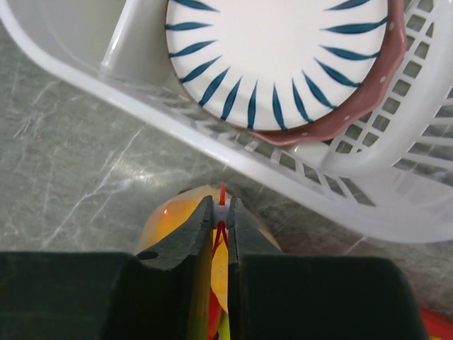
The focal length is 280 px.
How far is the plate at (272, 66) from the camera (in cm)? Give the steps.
Real span ≈ 18.3 cm
Edges: (173, 65), (371, 65)
Span in pixels = 371 - 173 = 198 px
Distance from the camera = focal length * real span / span in pixels = 280 * 18.3 / 198 = 25.9 cm
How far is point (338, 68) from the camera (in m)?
0.25
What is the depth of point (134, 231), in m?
0.38
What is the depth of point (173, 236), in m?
0.09
